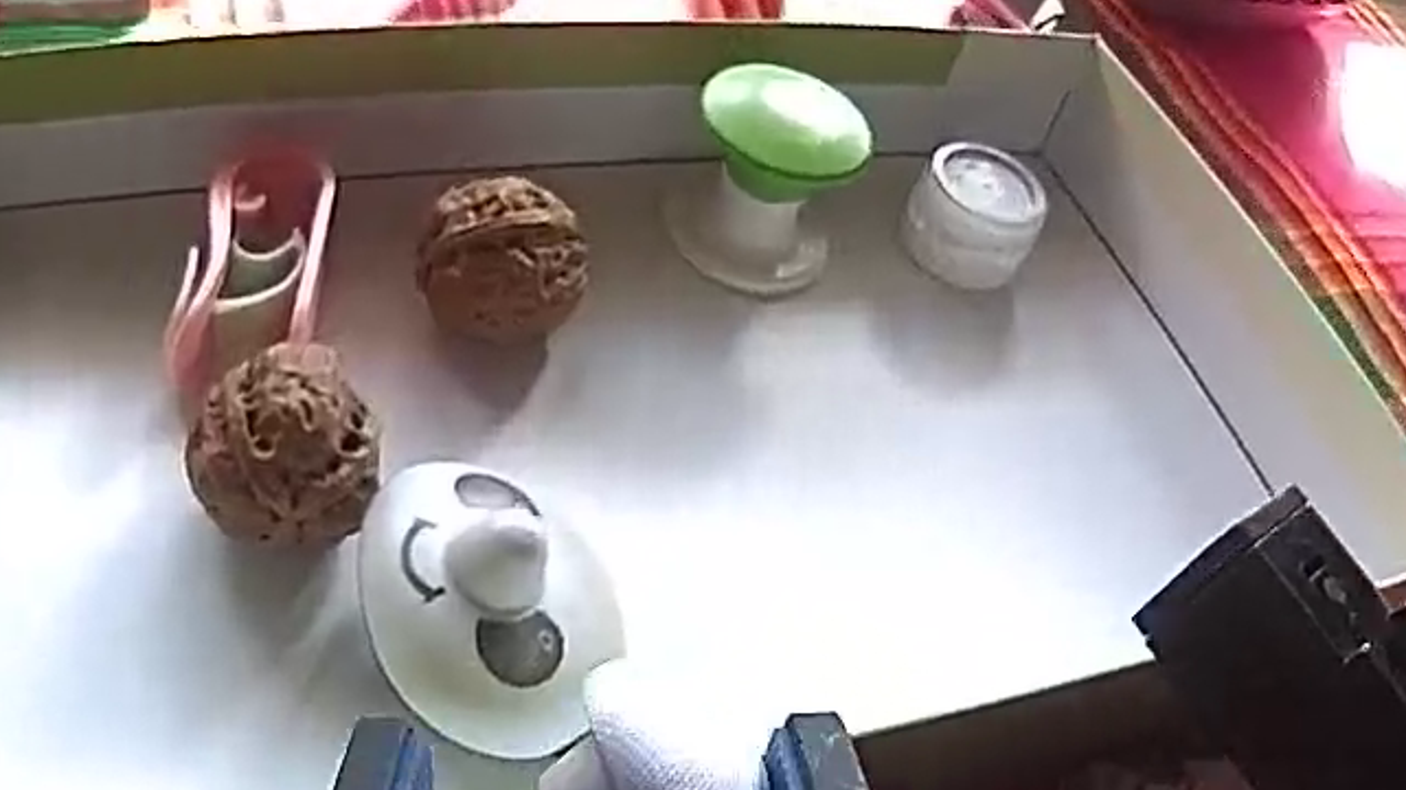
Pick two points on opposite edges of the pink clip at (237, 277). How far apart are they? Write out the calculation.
Physical size ≈ 2.3 cm
Opposite edges: (184, 269), (316, 291)
Size in pixels = sqrt((316 - 184)^2 + (291 - 269)^2) = 134 px
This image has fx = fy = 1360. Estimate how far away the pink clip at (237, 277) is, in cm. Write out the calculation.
Distance = focal length * physical size / size in pixels = 1360 * 2.3 / 134 = 23.3 cm
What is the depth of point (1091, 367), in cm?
26.3
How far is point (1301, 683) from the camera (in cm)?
13.5
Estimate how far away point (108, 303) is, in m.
0.22
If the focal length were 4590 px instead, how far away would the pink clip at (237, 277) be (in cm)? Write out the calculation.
Distance = focal length * physical size / size in pixels = 4590 * 2.3 / 134 = 78.8 cm
